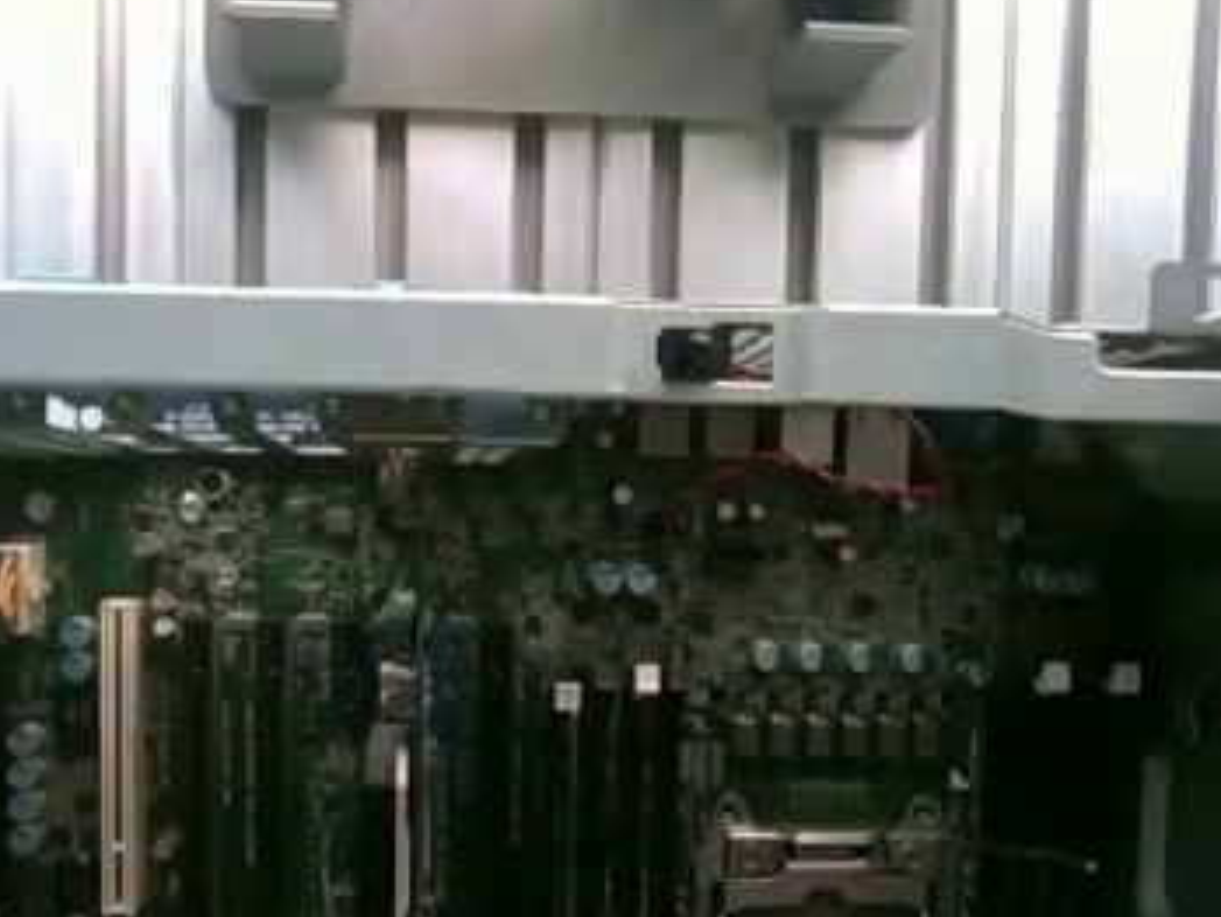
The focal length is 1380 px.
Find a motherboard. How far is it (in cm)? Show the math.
Pixel: (600, 729)
Edges: (8, 828), (1044, 799)
Size in pixels = √((1044 - 8)² + (828 - 799)²) = 1036 px
Physical size ≈ 29.2 cm
Depth = focal length × physical size / size in pixels = 1380 × 29.2 / 1036 = 38.9 cm
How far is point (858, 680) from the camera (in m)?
0.39
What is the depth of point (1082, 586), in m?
0.39
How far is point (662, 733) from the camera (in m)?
0.39
